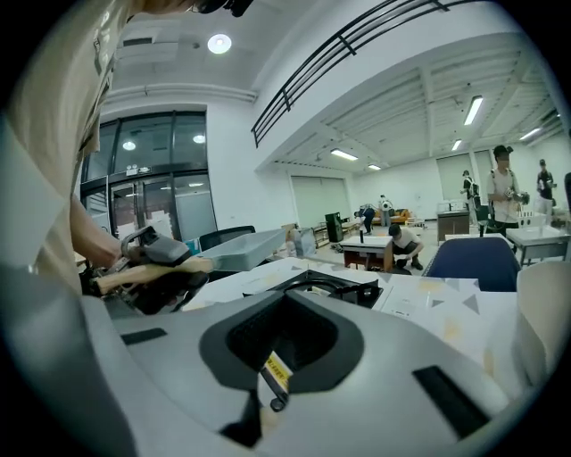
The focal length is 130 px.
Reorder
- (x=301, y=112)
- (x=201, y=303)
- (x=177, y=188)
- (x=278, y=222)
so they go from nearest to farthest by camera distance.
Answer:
(x=201, y=303) < (x=301, y=112) < (x=177, y=188) < (x=278, y=222)

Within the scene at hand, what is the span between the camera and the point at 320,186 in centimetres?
476.7

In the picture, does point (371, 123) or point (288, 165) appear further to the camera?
point (288, 165)

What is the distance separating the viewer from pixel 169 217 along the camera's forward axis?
98.29 inches

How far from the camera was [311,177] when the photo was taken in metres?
4.565

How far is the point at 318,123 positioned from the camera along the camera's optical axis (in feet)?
6.723

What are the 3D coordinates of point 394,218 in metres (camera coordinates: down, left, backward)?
(-0.228, -3.846, -4.000)

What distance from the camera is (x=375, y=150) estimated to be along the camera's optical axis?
10.875 ft

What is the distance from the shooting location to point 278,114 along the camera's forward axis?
2.428 m

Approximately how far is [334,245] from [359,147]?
294.1 cm

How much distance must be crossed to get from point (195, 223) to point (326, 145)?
376.7 cm

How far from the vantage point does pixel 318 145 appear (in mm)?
3050

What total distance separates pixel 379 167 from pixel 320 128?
3544 millimetres

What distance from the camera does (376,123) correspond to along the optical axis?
6.740 ft

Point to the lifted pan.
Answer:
(240, 250)

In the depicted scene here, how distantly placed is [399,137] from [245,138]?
13.463 feet

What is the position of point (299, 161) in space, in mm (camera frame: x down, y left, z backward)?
(-1992, -419, -3972)

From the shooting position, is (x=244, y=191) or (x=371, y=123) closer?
(x=371, y=123)

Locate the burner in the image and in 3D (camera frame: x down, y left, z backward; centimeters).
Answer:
[330, 286], at (13.2, -9.5, -26.3)
